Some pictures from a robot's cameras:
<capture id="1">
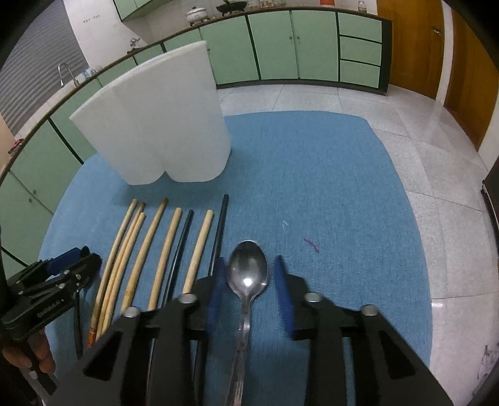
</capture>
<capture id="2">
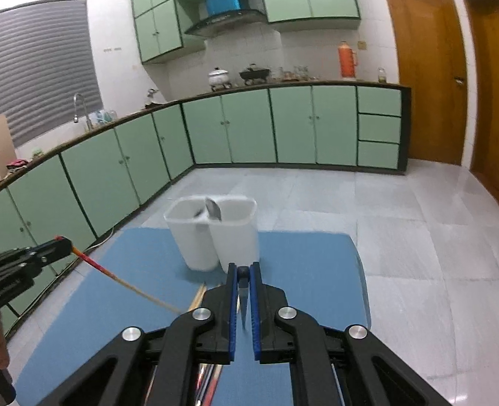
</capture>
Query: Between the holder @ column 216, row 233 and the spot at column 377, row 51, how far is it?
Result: Straight line: 2391 millimetres.
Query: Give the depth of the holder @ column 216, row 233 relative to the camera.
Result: I'd estimate 339 millimetres.
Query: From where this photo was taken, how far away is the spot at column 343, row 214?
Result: Approximately 1358 millimetres.
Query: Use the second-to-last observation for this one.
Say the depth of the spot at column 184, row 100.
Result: I'd estimate 108 millimetres.
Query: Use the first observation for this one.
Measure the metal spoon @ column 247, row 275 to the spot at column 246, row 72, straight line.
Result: The distance is about 1930 millimetres.
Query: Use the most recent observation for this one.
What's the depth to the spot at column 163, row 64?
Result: Roughly 2424 millimetres from the viewpoint.
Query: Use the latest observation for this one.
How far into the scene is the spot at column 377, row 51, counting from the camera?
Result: Looks like 1611 millimetres.
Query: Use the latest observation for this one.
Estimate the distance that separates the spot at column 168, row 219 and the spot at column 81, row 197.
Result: Close to 1359 millimetres.
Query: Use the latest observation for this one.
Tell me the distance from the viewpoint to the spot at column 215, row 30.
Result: It's 1885 millimetres away.
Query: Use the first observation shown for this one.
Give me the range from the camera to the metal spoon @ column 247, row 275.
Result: It's roughly 118 millimetres from the lens.
